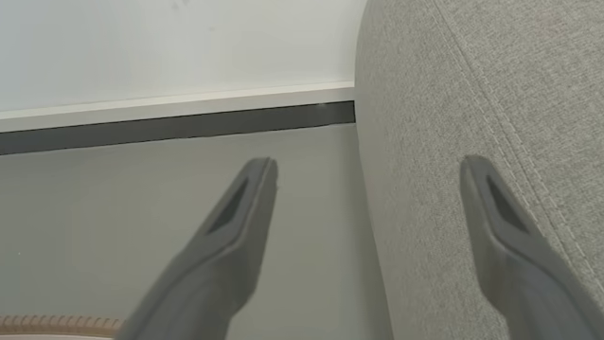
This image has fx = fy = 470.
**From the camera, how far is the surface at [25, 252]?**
Roughly 22 inches

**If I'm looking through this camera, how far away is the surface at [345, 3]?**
Roughly 21 inches

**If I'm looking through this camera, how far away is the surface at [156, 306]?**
Roughly 3 inches

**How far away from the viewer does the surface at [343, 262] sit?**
Roughly 20 inches

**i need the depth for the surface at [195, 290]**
Roughly 3 inches

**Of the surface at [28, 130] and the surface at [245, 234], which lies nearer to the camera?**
The surface at [245, 234]

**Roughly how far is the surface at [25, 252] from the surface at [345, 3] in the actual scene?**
Roughly 18 inches

